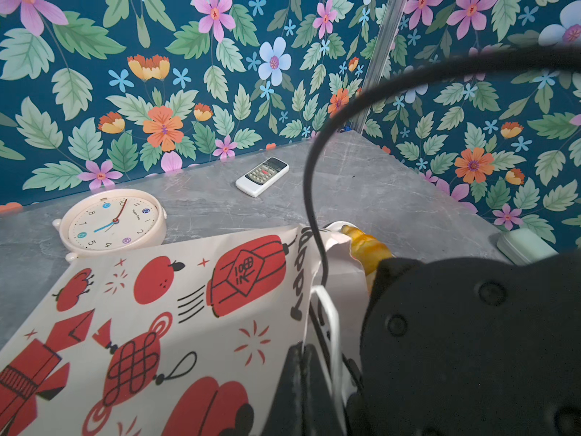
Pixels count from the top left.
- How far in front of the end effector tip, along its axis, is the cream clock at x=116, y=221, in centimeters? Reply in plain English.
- Ignoring sideways offset, the cream clock at x=116, y=221 is ahead of the fingertips along the approach axis by 26.1 cm.
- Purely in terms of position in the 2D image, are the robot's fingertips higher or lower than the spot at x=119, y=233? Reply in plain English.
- The robot's fingertips are lower in the 2D image.
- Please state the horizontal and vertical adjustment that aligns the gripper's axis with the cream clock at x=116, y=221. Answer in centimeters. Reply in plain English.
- The in-plane displacement from the gripper axis to the cream clock at x=116, y=221 amounts to 27.2 cm to the left and 7.3 cm down.
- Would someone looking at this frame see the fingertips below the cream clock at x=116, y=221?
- Yes.
